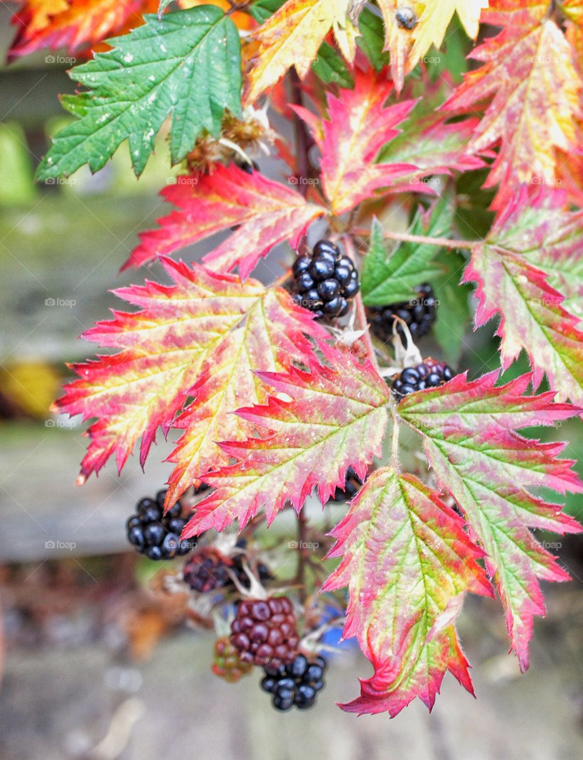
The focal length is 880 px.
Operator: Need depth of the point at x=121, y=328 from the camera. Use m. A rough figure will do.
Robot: 0.20 meters
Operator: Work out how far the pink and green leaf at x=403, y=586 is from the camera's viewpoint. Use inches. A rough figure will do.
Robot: 7 inches
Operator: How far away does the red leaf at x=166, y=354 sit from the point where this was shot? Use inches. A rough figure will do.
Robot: 8 inches
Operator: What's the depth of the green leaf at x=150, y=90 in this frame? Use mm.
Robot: 212 millimeters
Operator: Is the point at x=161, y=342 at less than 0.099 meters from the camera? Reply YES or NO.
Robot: NO
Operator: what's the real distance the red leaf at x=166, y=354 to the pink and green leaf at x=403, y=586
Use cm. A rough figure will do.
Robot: 7 centimeters
